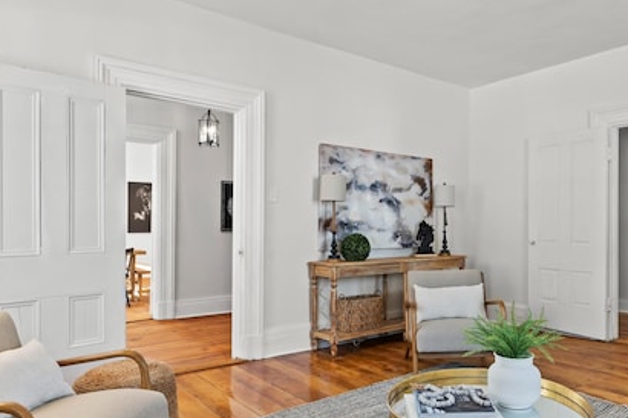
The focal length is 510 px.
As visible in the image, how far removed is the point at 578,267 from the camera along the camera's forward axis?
15.1ft

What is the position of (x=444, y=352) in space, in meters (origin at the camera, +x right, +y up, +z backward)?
(0.91, -1.00, -3.40)

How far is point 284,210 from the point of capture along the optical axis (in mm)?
4360

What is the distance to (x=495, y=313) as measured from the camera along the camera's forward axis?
507 cm

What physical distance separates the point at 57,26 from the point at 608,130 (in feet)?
14.6

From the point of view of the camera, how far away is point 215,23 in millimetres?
4052

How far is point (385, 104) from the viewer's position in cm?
504

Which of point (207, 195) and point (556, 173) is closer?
point (556, 173)

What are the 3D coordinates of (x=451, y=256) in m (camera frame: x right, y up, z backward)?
(1.40, -0.49, -5.03)

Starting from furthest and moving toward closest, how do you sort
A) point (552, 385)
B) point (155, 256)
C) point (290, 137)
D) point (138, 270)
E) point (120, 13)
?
point (138, 270), point (155, 256), point (290, 137), point (120, 13), point (552, 385)

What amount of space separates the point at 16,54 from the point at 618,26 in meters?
4.26

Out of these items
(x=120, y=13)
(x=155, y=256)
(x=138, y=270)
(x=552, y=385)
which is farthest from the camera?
(x=138, y=270)

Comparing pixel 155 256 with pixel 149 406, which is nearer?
pixel 149 406

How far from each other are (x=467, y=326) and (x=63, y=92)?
9.66ft

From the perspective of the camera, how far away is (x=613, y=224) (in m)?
4.43

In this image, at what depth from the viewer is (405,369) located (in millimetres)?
3722

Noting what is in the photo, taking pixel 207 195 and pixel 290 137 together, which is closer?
pixel 290 137

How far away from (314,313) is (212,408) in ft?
4.77

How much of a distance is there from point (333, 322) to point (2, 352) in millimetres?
2489

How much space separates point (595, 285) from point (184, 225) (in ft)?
14.9

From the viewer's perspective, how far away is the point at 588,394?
2997 mm

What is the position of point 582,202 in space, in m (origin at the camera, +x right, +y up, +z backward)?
(2.58, 0.06, -4.60)

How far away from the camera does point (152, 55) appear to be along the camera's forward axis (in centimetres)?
378
